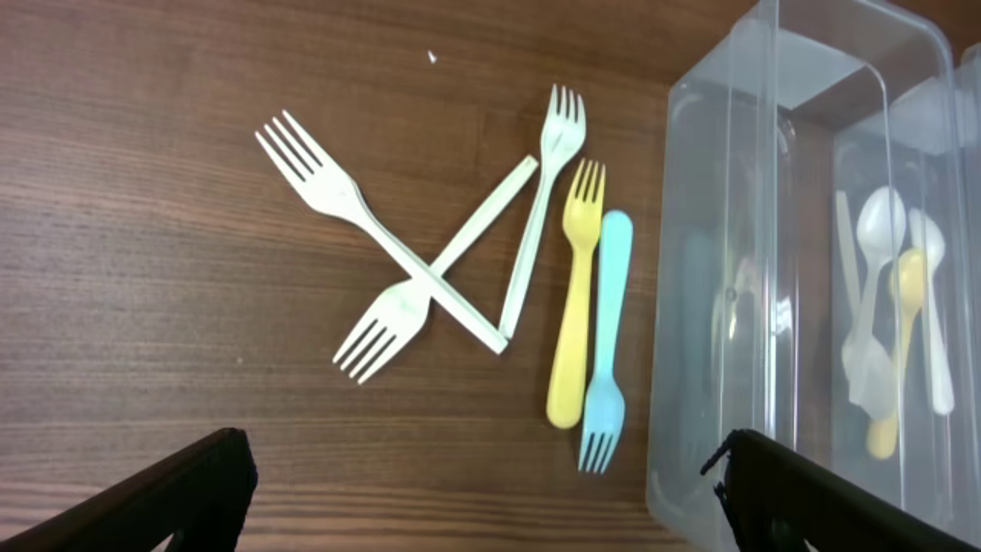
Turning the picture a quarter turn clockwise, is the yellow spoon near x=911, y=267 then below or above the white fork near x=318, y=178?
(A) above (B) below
B
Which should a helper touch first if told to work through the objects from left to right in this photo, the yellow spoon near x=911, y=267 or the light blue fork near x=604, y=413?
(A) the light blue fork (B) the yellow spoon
A
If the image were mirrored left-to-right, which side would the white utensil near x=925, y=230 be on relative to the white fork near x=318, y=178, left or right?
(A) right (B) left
B
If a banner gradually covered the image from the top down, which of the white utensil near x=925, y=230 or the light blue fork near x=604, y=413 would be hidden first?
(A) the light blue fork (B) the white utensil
B
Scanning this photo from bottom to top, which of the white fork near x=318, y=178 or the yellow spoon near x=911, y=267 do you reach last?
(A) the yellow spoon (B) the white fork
B
